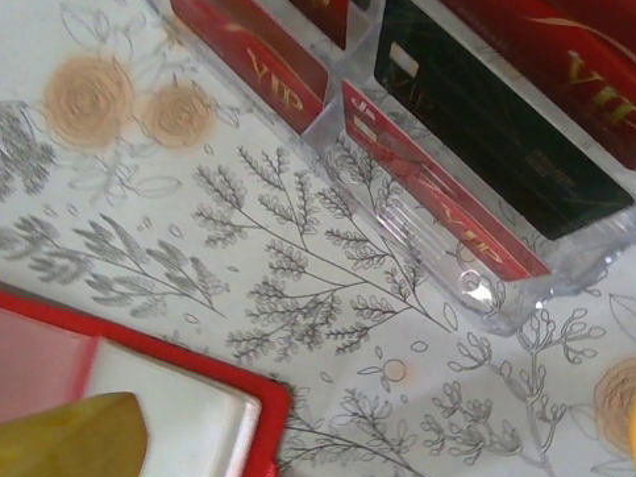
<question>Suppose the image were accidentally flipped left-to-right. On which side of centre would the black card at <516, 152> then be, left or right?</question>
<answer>left</answer>
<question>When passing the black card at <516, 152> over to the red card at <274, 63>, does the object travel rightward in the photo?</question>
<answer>no</answer>
